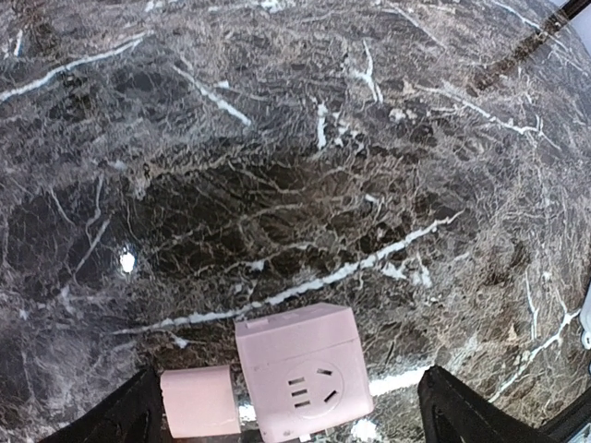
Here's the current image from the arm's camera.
- The large pink cube adapter located at 304,374 closer than 9 centimetres to the lens?
- no
- Has the spot at 286,358 got more than 20 centimetres of space between it and the camera?
- no
- How far away from the viewer does the spot at 239,144 sit in centimeters?
- 21.9 centimetres
- What's the z-distance of the spot at 35,137 from the camera in centimeters?
- 19.3 centimetres
- Give the depth of the spot at 72,335 relative to the camera. Give it in centimeters.
- 17.3 centimetres
- Compute the depth of the small pink plug block located at 197,400 in camera coordinates. Give it in centimeters.
- 15.5 centimetres
